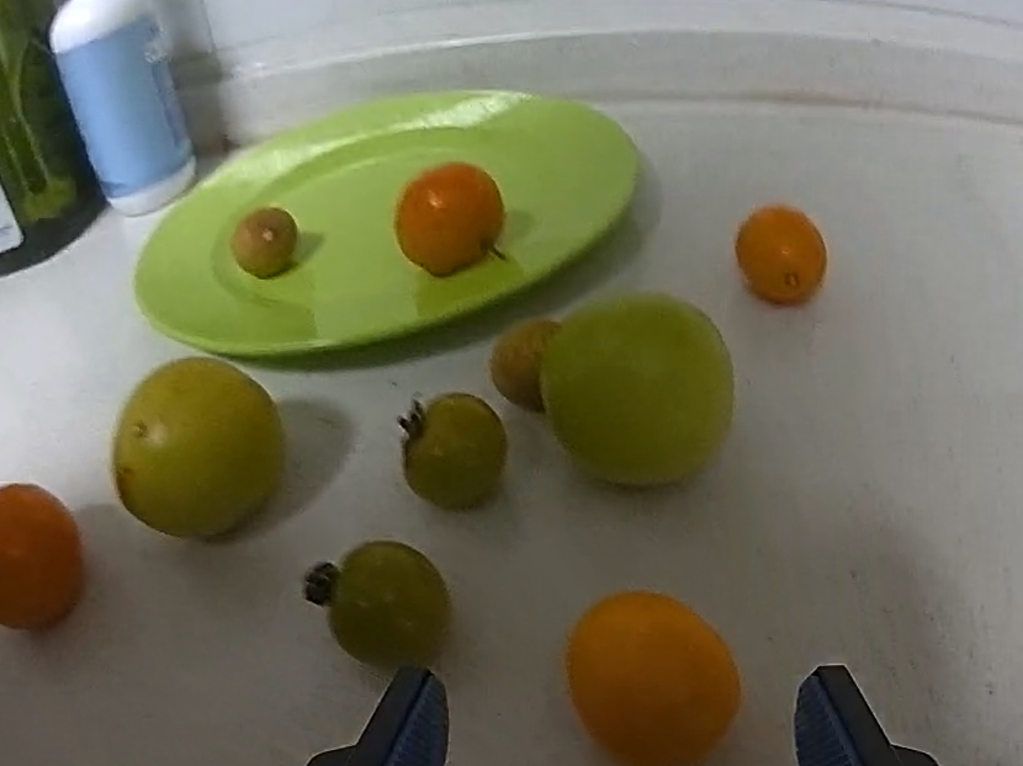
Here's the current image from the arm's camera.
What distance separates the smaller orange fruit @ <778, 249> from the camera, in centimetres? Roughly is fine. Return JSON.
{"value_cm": 24}

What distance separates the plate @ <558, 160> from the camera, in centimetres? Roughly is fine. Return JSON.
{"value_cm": 31}

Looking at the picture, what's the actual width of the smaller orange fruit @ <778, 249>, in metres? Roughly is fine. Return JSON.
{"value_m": 0.03}

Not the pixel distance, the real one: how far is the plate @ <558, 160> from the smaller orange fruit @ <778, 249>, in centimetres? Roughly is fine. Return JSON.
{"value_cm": 12}

